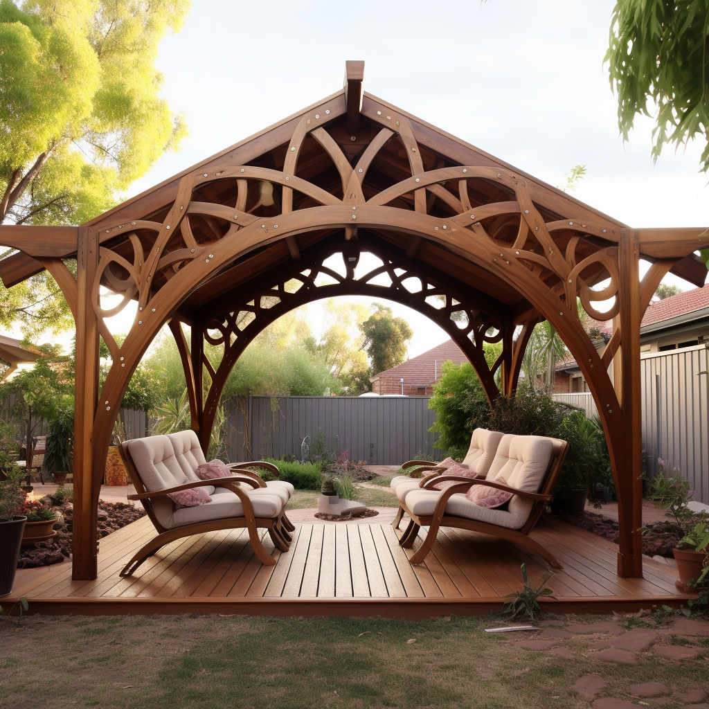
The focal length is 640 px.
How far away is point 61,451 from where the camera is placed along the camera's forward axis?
10648 millimetres

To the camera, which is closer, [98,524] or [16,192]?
[98,524]

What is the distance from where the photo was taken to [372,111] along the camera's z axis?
15.5 feet

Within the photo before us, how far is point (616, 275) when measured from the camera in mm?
4617

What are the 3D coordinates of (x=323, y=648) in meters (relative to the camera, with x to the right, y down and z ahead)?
(-0.16, 1.52, 3.33)

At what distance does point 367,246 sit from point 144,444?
414cm

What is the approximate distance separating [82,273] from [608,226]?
12.3ft

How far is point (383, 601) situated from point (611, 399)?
2103 mm

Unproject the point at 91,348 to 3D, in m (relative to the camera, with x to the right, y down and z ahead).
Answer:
(-1.85, -0.04, 4.50)

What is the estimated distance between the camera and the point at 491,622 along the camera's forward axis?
3730 millimetres

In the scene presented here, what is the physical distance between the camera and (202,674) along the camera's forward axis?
3.00 meters

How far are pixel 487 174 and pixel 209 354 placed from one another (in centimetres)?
947

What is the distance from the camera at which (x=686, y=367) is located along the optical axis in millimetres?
7527

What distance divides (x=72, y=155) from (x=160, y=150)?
2094 mm

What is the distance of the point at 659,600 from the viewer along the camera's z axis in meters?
3.93

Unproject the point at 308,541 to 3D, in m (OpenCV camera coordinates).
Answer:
(-0.40, 1.62, 5.57)

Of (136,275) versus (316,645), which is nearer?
(316,645)

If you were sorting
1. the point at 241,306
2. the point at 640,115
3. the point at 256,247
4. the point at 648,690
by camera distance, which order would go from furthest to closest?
the point at 241,306 → the point at 256,247 → the point at 648,690 → the point at 640,115

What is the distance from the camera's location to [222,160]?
4.62 m

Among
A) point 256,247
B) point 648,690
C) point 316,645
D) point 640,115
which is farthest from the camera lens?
point 256,247

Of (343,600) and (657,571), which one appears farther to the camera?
(657,571)

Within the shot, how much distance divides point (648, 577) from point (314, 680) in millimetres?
2673

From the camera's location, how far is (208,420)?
778cm
